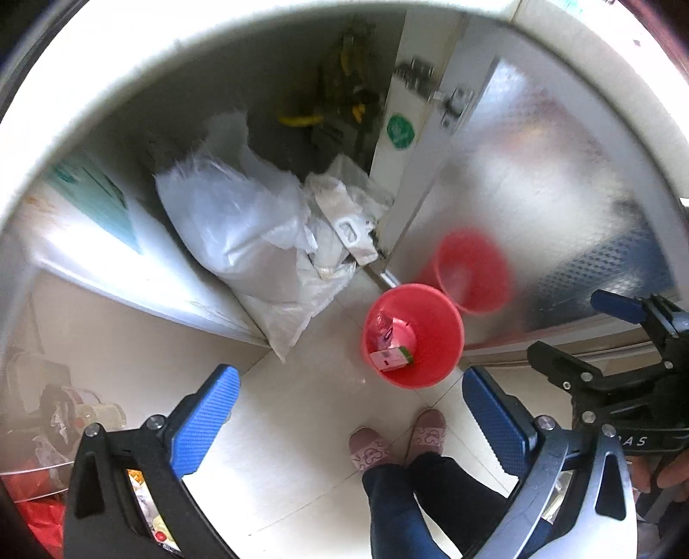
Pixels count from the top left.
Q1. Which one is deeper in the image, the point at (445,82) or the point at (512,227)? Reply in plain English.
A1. Of the pair the point at (512,227) and the point at (445,82), the one farther out is the point at (512,227).

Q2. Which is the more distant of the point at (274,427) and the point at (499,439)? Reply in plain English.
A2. Ranking the point at (274,427) and the point at (499,439) by depth, the farther comes out as the point at (274,427).

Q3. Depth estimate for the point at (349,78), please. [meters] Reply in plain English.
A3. The point at (349,78) lies at roughly 0.32 metres from the camera.

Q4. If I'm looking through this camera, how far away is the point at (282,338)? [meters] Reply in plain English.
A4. The distance from the camera to the point at (282,338) is 0.60 metres.

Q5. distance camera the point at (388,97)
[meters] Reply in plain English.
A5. Looking through the camera, the point at (388,97) is about 0.29 metres away.

